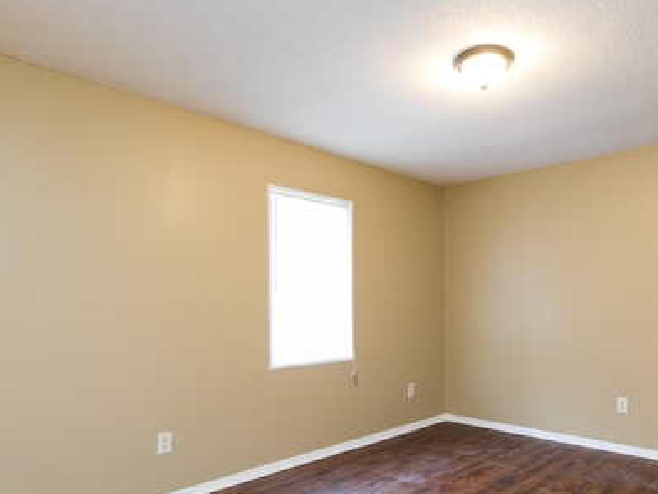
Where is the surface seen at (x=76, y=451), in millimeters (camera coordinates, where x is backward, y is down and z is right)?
(-2704, 1128, -1356)

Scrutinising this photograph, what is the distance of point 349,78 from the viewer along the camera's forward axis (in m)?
2.73

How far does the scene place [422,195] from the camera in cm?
482

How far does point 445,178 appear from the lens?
4.74 meters

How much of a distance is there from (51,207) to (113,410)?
1.18m

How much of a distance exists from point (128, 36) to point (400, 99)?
1462 mm

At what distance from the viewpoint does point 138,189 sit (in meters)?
3.09

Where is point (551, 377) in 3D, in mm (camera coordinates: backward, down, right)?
(-3934, 1185, 2034)

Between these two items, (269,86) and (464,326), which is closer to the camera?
(269,86)

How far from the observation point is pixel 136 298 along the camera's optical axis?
3005 millimetres

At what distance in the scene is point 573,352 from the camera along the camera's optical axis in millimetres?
3817

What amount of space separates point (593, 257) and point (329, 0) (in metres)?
3.05

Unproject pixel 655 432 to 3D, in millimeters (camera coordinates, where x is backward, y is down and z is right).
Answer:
(-3255, 1464, 2586)

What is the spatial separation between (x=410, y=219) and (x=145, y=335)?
267cm

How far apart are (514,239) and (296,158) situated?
219cm

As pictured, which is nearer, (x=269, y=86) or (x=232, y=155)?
(x=269, y=86)

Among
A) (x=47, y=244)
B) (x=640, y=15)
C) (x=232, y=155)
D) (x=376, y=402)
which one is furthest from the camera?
(x=376, y=402)

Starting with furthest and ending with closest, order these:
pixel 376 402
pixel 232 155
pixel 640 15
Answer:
pixel 376 402, pixel 232 155, pixel 640 15

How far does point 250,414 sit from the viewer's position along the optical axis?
11.1 feet

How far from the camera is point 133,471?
2868mm

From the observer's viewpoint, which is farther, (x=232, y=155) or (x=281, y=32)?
(x=232, y=155)

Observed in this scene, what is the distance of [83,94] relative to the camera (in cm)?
294

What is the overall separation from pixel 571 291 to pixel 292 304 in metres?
2.43
